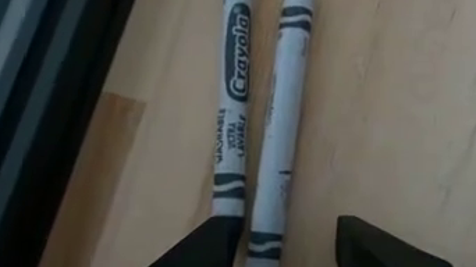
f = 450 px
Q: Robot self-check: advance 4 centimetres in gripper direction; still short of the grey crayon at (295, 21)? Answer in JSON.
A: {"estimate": false}
